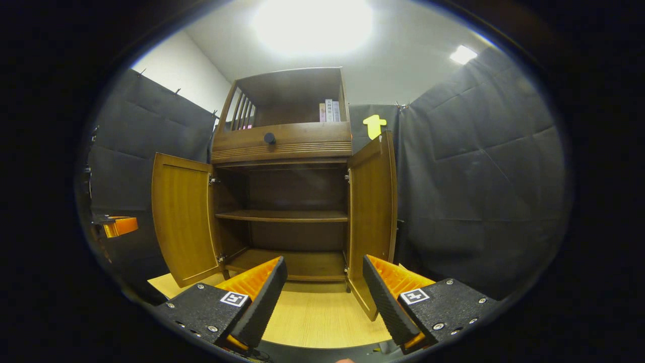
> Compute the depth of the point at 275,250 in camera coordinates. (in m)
Somewhere near 0.855 meters.
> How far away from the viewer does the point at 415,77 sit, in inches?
About 47.2 inches from the camera.
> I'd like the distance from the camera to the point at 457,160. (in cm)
Estimated at 61.3 centimeters.
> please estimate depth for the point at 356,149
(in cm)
Estimated at 131.6 centimeters.
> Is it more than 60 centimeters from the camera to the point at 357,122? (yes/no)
Yes
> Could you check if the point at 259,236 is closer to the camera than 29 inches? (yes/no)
No
